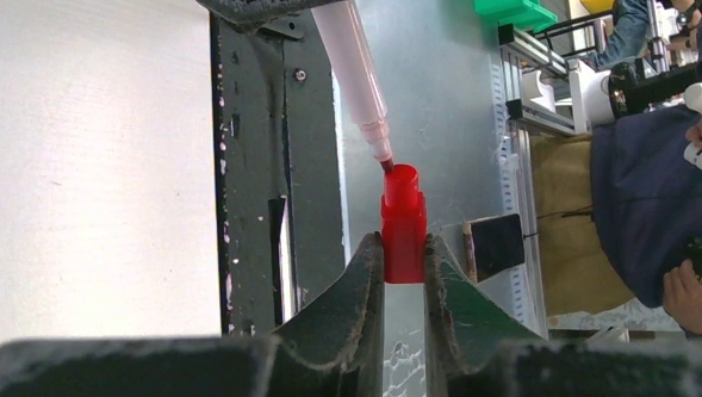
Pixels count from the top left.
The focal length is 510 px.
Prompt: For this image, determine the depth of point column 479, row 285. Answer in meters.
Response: The depth is 0.638 meters.

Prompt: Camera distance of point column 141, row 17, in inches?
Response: That's 13.7 inches.

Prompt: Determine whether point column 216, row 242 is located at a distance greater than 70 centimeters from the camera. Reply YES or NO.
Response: NO

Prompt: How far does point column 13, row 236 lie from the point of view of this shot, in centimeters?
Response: I'd estimate 28.6 centimeters.

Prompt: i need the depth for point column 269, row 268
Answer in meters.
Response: About 0.403 meters from the camera.

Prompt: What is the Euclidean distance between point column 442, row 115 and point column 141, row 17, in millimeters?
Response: Roughly 368 millimeters in a straight line.

